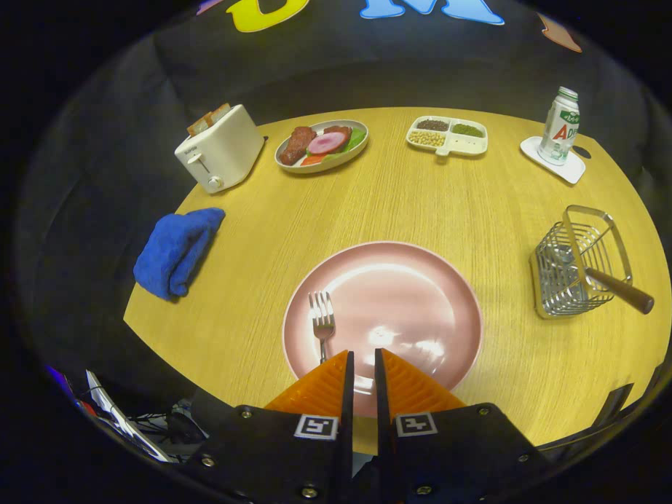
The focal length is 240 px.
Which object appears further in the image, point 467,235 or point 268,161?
point 268,161

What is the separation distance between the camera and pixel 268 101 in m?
0.632

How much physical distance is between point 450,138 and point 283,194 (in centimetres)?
33.9

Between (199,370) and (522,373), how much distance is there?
401 millimetres

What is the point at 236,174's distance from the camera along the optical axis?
1.497 feet

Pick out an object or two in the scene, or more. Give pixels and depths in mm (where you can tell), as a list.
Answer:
- silver fork (322,323): 245 mm
- pink plate (403,293): 238 mm
- wire cutlery holder (577,261)
- brown-handled utensil (617,290)

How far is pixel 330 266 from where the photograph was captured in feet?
0.874

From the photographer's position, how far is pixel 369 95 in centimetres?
54.0

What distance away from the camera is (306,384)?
0.099 meters

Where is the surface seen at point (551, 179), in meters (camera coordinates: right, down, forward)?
(0.363, -0.152, 0.265)

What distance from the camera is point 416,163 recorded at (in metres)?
0.368

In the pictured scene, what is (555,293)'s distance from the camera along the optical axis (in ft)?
0.485

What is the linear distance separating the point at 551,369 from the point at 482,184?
30.9 centimetres

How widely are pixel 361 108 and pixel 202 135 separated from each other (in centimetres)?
46.6

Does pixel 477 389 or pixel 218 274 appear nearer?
pixel 477 389

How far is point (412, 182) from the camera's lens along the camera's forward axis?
34.3cm

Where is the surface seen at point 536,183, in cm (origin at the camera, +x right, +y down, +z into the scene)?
(32.3, -13.6, 27.2)

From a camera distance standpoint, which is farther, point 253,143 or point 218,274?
point 253,143
